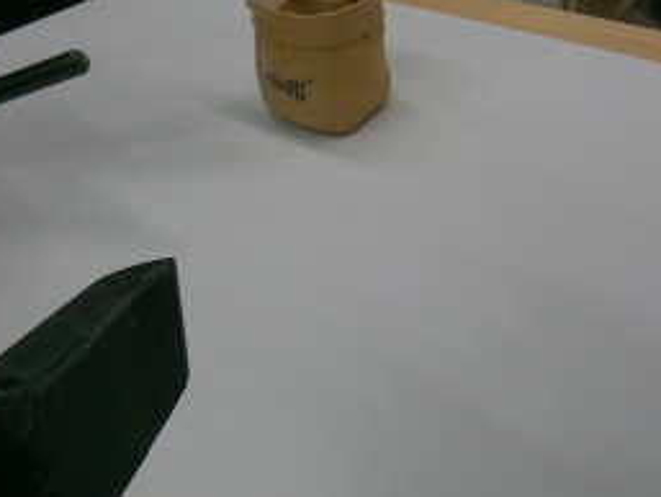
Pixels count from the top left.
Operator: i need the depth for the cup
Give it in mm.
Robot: about 312mm
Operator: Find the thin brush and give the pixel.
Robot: not found
